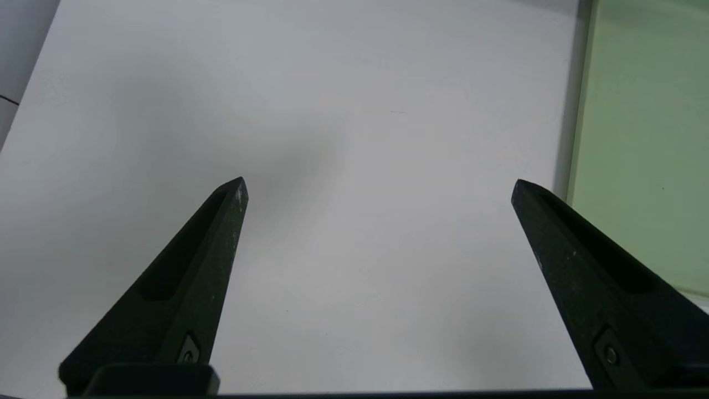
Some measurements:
Query: What's the range from the camera to pixel (337, 235) in centimetres?
Result: Estimated at 26.9 cm.
Query: What's the range from the camera to pixel (378, 331) in centimetres?
Result: Estimated at 26.1 cm.
Query: What's the range from the camera to pixel (323, 368) in centimetres?
Result: Estimated at 25.4 cm.
Query: What's the range from the camera to pixel (599, 29) in centimetres?
Result: Estimated at 31.4 cm.
Query: What's the range from the camera to pixel (389, 210) in centimetres?
Result: Estimated at 27.5 cm.
